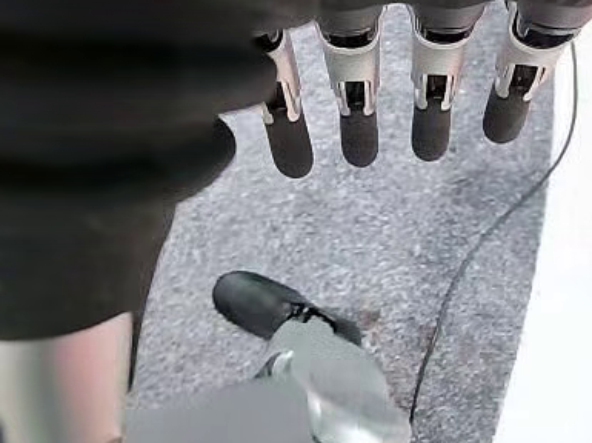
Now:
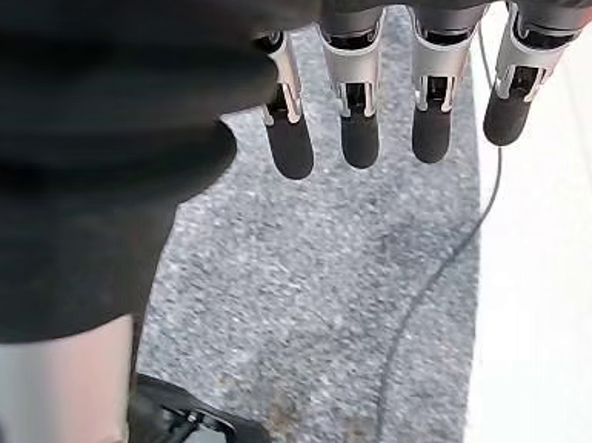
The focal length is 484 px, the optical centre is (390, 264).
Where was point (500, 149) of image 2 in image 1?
[574, 107]
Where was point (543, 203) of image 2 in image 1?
out of view
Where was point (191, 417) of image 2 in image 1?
[305, 310]
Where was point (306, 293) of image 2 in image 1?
[392, 224]
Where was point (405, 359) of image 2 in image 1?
[471, 285]
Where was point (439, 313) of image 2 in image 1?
[504, 249]
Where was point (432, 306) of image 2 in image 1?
[498, 243]
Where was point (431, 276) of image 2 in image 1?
[499, 217]
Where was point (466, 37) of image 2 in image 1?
on the gripper
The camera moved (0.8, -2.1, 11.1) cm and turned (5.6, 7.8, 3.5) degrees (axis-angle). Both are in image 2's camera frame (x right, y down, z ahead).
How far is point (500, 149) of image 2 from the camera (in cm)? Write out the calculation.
Match in image 1: (574, 107)
Lens distortion: small
Corrected for the turn = (574, 107) rotated by (-5.6, -7.8, -3.5) degrees = (490, 155)
Shift in x = 490 - 500 = -10 px
Pixels from centre = 490 - 390 = 100 px
Depth = (focal length * move right - pixels from centre * move ahead) / shift = (484 * 0.8 - 100 * 11.1) / (-10) = (387.2 - 1110) / (-10) = -722.8 / (-10) = 72.3 cm
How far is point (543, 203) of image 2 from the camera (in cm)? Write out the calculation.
Match in image 1: out of view, so can't triangulate
Estimated depth ≈ 71.6 cm
